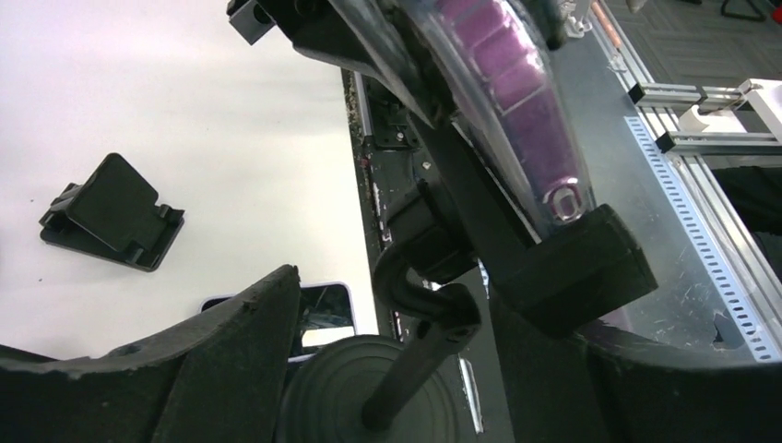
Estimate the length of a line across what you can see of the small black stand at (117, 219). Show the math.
Actual span ≈ 9.5 cm
Opposite edges: (87, 254), (150, 184)
Apparent span = √((150 − 87)² + (254 − 184)²) = 94 px
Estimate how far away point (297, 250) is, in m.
0.447
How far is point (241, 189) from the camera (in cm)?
46.7
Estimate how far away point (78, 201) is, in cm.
32.1
